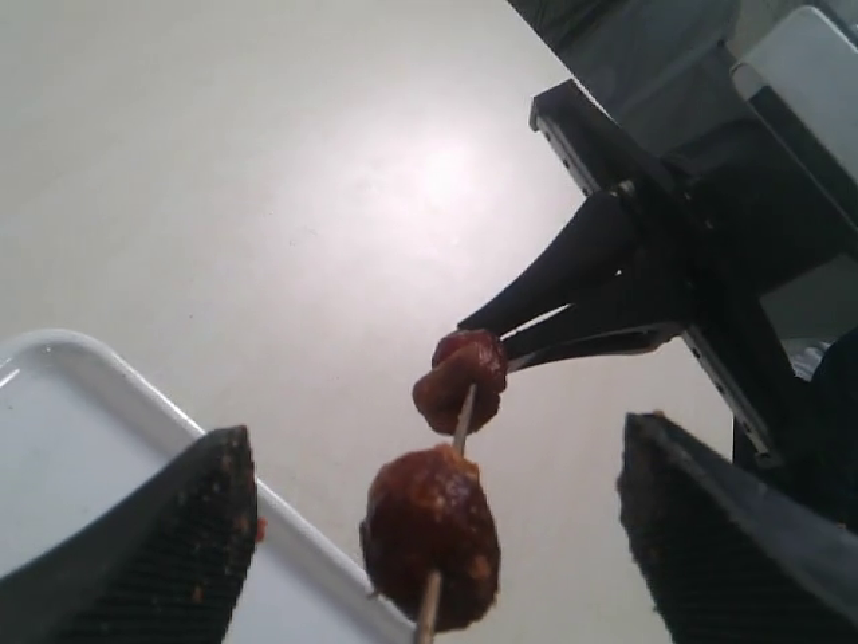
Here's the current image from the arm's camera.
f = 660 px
If the end effector travels 200 millimeters straight along where it's pointed, does it stop short of the tray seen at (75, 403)? Yes or no? No.
Which way must you shift to be aligned with the tray: left or right? Left.
